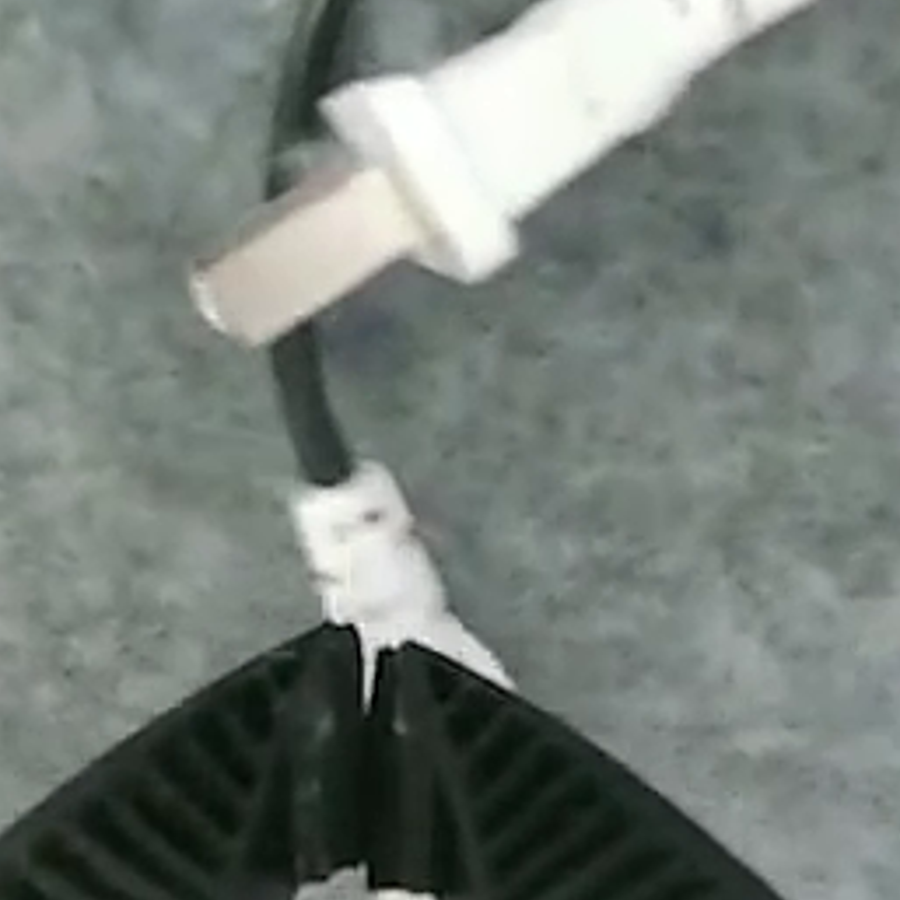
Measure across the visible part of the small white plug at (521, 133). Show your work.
True size ≈ 5.1 cm
Edge pixels: (198, 278), (793, 13)
Size in the image = √((793 − 198)² + (278 − 13)²) = 651 px
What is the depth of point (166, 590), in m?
0.139
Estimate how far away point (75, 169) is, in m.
0.124
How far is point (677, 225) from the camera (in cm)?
13.0
